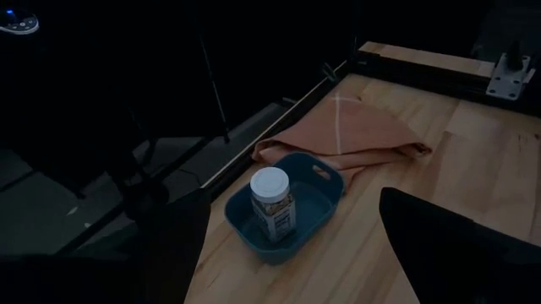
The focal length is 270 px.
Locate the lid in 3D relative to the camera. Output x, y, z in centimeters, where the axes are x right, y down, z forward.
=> (-0.3, 3.2, 31.5)
